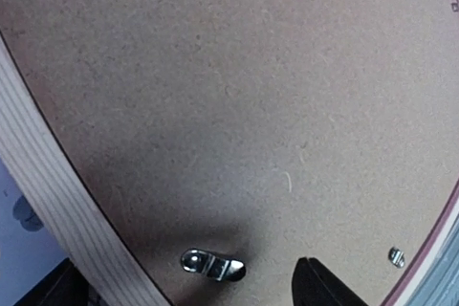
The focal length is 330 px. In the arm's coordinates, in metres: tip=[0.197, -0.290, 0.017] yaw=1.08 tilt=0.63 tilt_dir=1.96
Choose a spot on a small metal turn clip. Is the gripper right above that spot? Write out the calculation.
Small metal turn clip: pixel (221, 269)
Spot straight below the gripper: (181, 268)
Gap right in the image ≈ 0.014 m
Gap up in the image ≈ -0.003 m
Image right, in the arm's axes = (cos(yaw), sin(yaw)) = (cos(1.08), sin(1.08)) = (0.471, 0.882)
Image up, in the arm's axes = (-sin(yaw), cos(yaw)) = (-0.882, 0.471)
Move = gap right × image right + gap up × image up = 0.014 × (0.471, 0.882) + (-0.003) × (-0.882, 0.471) = (0.009, 0.011) m
Goal = tip + move = (0.197, -0.290) + (0.009, 0.011) = (0.206, -0.279) m
Length of the move = √(0.009² + 0.011²) = 0.014 m
Lined up (within 0.02 m)? 0.014 < 0.02, so yes
